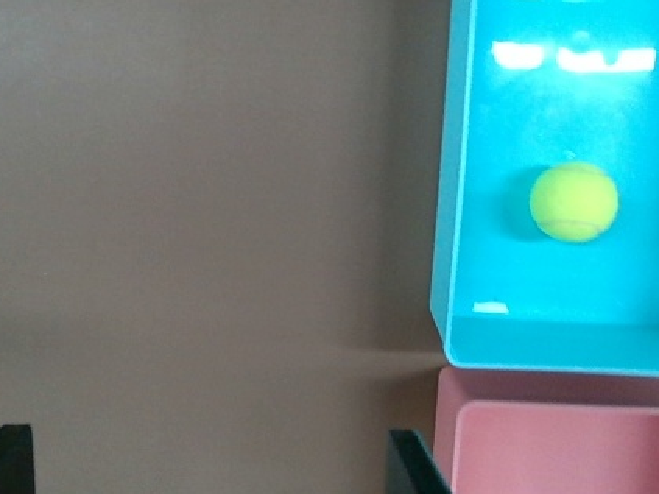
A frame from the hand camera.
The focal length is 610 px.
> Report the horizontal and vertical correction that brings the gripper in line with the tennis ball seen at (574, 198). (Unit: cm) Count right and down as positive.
(+27.0, -4.3)
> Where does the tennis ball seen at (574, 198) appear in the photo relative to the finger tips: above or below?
above
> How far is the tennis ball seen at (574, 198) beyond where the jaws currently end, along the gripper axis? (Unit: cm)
32.1
